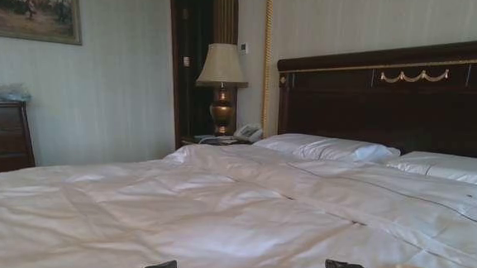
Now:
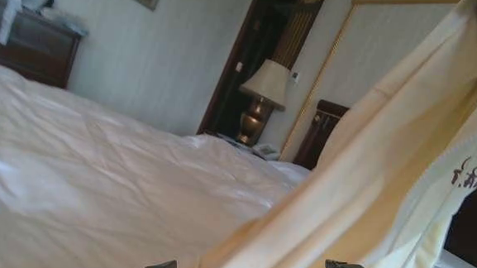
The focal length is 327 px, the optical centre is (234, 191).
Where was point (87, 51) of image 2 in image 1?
[37, 113]
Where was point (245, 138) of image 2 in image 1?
[222, 129]
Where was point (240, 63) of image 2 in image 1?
[185, 57]
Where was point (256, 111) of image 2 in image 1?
[222, 98]
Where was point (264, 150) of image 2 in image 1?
[246, 132]
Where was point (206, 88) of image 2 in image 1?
[164, 96]
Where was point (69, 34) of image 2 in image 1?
[11, 105]
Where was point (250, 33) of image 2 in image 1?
[183, 24]
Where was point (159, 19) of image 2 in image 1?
[91, 51]
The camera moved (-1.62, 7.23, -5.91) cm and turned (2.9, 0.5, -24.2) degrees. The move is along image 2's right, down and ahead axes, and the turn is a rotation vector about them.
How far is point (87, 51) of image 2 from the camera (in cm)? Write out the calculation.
In image 1: (37, 113)
Lens distortion: small
Corrected for the turn = (37, 113) rotated by (-2.9, -0.5, 24.2) degrees = (82, 56)
Disparity in x = 82 - 87 = -5 px, too small to triangulate
Estimated depth ≈ 317.0 cm
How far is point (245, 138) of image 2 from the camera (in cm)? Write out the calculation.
In image 1: (222, 129)
Lens distortion: small
Corrected for the turn = (222, 129) rotated by (-2.9, -0.5, 24.2) degrees = (242, 145)
Disparity in y = 145 - 138 = 7 px, too small to triangulate
Estimated depth ≈ 289.4 cm
